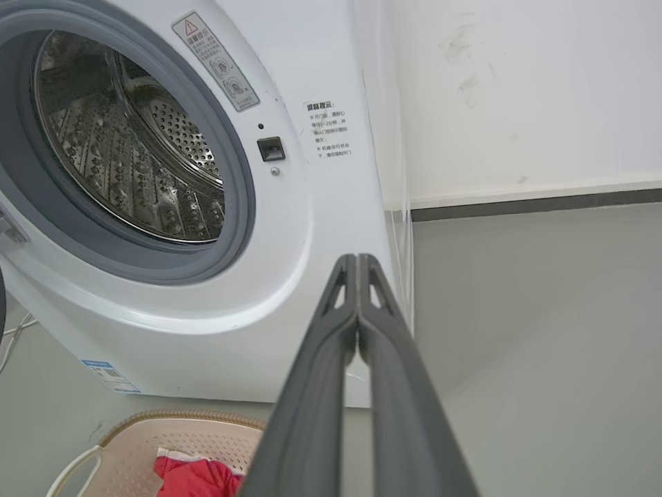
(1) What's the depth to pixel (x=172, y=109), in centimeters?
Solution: 75.1 centimeters
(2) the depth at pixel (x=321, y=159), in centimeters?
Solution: 29.8 centimeters
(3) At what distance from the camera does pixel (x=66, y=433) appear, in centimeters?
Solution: 70.0 centimeters
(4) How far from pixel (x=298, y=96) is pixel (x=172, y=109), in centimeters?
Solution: 60.7 centimeters
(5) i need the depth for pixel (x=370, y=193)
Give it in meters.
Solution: 0.311 meters
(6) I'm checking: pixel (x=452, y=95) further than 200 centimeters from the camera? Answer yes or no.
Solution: no
